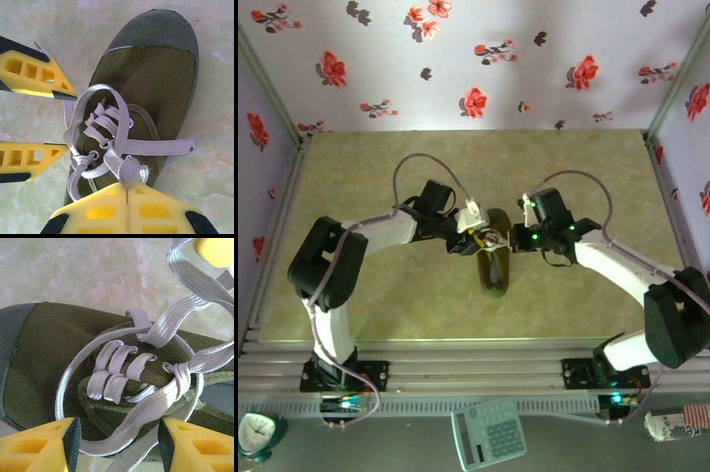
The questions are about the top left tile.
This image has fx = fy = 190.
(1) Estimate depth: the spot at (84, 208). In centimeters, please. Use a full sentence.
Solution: The camera sees the spot at (84, 208) at a depth of 6.9 cm.
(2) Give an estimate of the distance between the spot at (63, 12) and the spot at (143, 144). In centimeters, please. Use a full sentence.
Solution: distance from the spot at (63, 12) to the spot at (143, 144) is roughly 22.9 cm
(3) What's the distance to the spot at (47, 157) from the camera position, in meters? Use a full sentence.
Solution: The camera sees the spot at (47, 157) at a depth of 0.144 m.
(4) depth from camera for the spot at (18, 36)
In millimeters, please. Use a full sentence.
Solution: The camera sees the spot at (18, 36) at a depth of 303 mm.
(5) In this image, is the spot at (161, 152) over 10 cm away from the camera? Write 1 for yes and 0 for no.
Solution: 1
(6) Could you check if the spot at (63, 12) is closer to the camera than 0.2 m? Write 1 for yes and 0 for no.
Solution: 0
